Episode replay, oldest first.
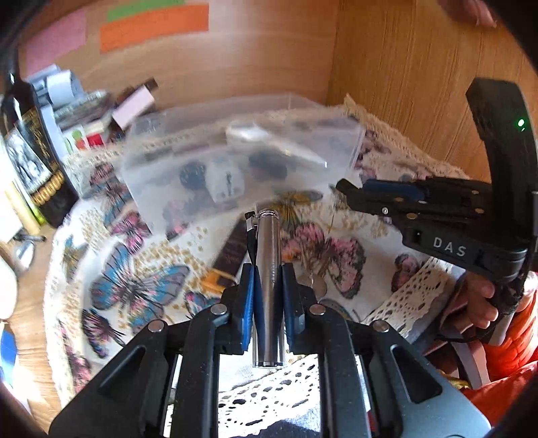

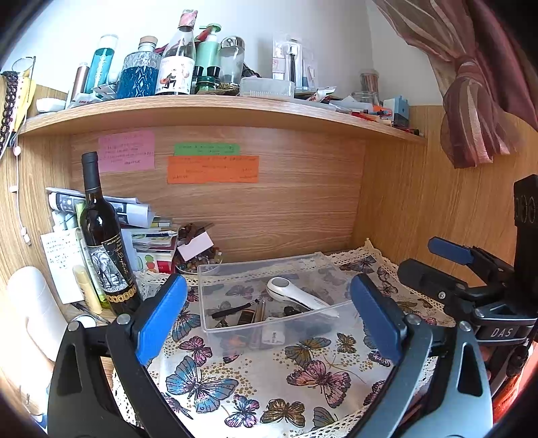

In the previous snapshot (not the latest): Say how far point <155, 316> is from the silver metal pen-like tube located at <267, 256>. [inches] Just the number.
3.9
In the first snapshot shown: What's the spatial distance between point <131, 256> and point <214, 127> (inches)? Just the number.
10.2
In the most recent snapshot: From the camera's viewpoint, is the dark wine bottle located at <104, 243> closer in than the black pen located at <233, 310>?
Yes
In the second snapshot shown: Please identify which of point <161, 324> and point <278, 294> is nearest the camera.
point <161, 324>
